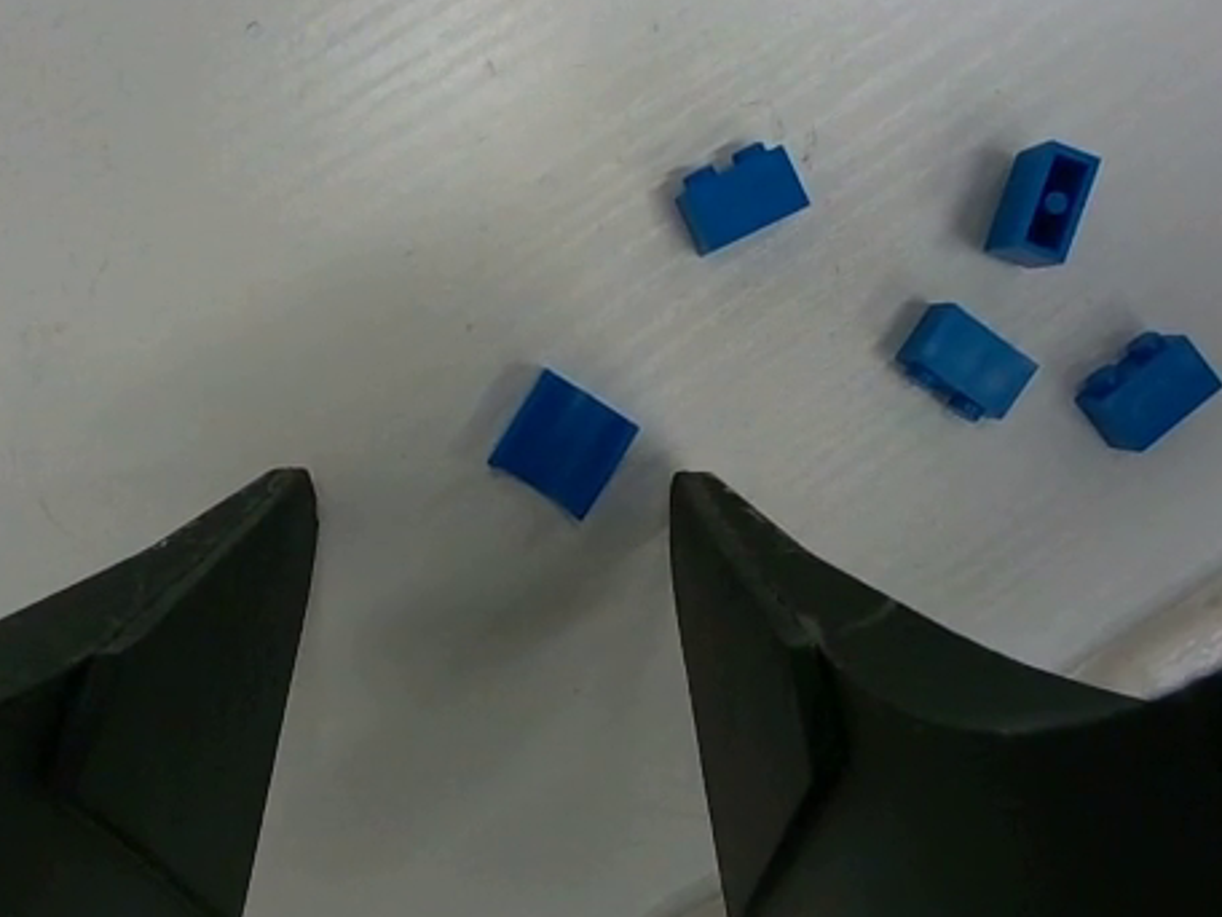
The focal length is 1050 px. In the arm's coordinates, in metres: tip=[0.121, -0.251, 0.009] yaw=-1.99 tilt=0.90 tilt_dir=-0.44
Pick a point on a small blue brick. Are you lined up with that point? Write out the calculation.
Small blue brick: pixel (561, 446)
Spot straight below the gripper: (507, 490)
Error right in the picture ≈ 0.007 m
Error up in the picture ≈ 0.006 m
Picture right, in the arm's axes = (cos(yaw), sin(yaw)) = (cos(-1.99), sin(-1.99)) = (-0.407, -0.913)
Picture up, in the arm's axes = (-sin(yaw), cos(yaw)) = (0.913, -0.407)
Move = error right * picture right + error up * picture up = 0.007 * (-0.407, -0.913) + 0.006 * (0.913, -0.407) = (0.003, -0.009) m
Target = tip + move = (0.121, -0.251) + (0.003, -0.009) = (0.124, -0.260) m
Length of the move = sqrt(0.003^2 + (-0.009)^2) = 0.009 m
Lined up (within 0.02 m)? 0.009 < 0.02, so yes
